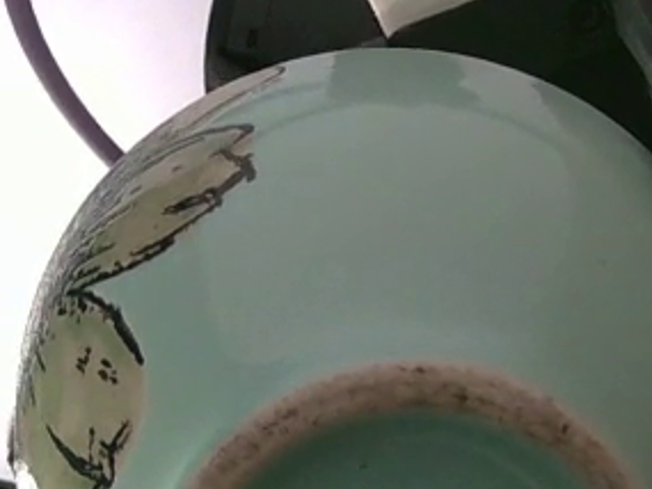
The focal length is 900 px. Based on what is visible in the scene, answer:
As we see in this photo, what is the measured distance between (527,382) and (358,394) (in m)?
0.02

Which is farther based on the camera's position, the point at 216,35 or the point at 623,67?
the point at 216,35

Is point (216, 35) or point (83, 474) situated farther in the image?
point (216, 35)

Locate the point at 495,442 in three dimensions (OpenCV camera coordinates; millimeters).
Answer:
(17, 19, 86)

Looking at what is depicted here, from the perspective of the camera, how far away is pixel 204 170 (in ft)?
0.36

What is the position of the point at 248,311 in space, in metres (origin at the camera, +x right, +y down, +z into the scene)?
(-0.008, 0.007, 0.095)

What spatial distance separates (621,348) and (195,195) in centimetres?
5.2

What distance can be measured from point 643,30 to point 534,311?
0.08m

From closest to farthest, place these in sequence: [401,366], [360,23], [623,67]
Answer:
1. [401,366]
2. [623,67]
3. [360,23]

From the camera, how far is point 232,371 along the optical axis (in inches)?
3.64

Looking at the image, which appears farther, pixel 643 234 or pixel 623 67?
pixel 623 67

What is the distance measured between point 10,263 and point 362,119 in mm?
822

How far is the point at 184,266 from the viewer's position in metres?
0.10

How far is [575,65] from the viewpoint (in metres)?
0.19

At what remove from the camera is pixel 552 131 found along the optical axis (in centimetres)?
11.4

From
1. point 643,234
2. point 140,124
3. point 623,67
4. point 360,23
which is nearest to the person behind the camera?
point 643,234

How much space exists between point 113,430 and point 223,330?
0.02 metres

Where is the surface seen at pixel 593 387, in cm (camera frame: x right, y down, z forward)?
(2.8, 1.5, 9.2)

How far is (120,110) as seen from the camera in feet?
2.56

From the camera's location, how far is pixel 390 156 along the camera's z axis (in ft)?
0.35

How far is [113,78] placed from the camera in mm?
767

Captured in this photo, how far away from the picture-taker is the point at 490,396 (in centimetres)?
8.4

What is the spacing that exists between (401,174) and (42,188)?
0.78 meters
